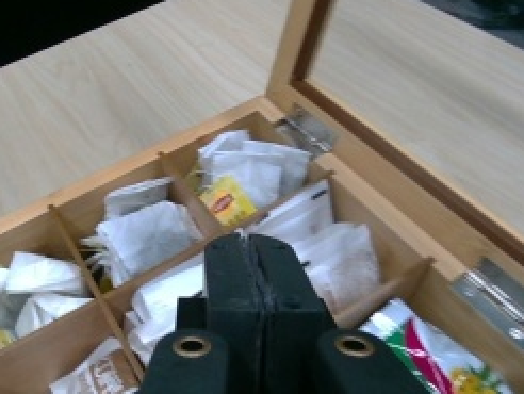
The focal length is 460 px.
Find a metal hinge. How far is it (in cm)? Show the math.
Position in the image: (510, 307)
Opposite edges: (492, 322), (522, 286)
Size in pixels = √((522 - 492)² + (322 - 286)²) = 47 px
Real size ≈ 1.9 cm
Depth = focal length · real size / size in pixels = 460 · 1.9 / 47 = 18.6 cm
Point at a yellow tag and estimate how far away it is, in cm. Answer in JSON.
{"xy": [228, 203], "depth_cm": 26.2}
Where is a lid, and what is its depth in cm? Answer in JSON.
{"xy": [516, 139], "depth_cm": 35.5}
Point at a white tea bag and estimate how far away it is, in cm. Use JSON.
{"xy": [50, 305], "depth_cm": 23.6}
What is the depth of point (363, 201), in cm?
23.6
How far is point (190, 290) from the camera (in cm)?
22.9
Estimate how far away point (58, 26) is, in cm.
92.3
